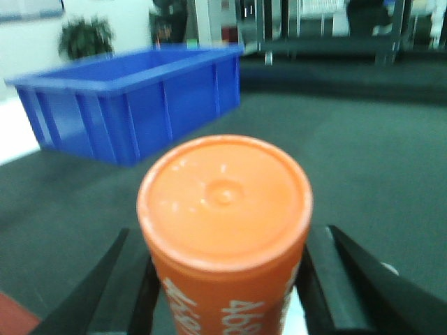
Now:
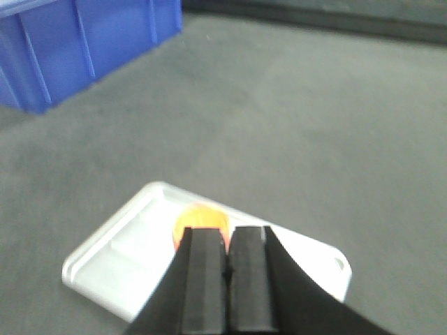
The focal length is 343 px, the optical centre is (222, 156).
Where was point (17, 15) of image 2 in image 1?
[125, 94]
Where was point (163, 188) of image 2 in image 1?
hidden
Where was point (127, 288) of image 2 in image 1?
hidden
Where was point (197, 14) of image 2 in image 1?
[251, 92]
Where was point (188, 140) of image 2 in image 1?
hidden
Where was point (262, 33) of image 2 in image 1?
[309, 103]
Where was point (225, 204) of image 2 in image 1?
hidden
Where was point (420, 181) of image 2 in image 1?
out of view
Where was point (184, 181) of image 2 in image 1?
hidden
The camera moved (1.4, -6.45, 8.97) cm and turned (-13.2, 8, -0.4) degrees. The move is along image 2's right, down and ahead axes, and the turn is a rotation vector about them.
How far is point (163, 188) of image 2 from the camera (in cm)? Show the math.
Same point in image 1: hidden, so can't triangulate
Depth by eye ≈ 41.6 cm
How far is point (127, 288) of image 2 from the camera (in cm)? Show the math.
Same point in image 1: hidden, so can't triangulate
Depth by eye ≈ 31.1 cm
